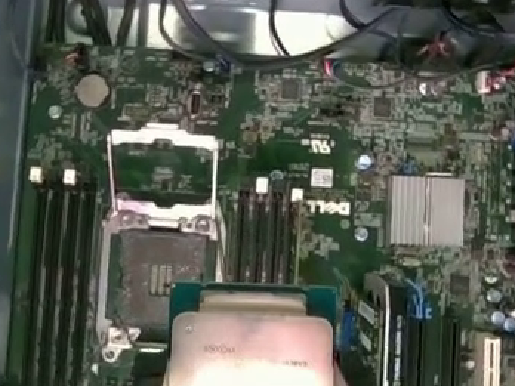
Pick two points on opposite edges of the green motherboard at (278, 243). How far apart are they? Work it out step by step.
True span ~ 29.7 cm
Opposite edges: (20, 230), (503, 256)
Apparent span = sqrt((503 - 20)**2 + (256 - 230)**2) = 484 px
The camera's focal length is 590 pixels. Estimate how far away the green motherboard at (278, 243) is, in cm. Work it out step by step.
Depth = focal length * true span / apparent span = 590 * 29.7 / 484 = 36.2 cm
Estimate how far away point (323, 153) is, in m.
0.365
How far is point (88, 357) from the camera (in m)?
0.356
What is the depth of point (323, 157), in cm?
36.4
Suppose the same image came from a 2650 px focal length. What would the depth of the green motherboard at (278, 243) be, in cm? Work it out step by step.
Depth = focal length * true span / apparent span = 2650 * 29.7 / 484 = 162.6 cm
